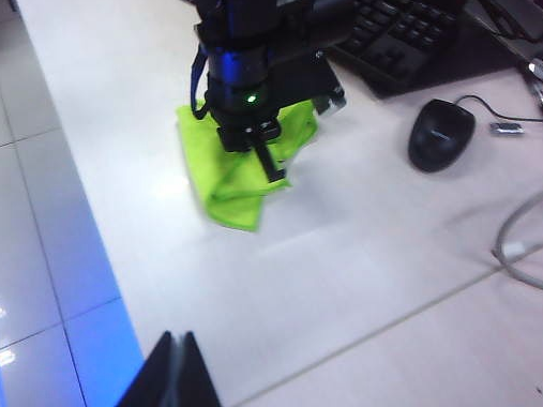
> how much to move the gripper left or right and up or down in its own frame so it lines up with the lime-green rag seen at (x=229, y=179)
You'd move 0.9 centimetres to the right and 20.3 centimetres down.
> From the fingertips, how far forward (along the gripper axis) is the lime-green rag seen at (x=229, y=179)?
Around 34.2 centimetres to go.
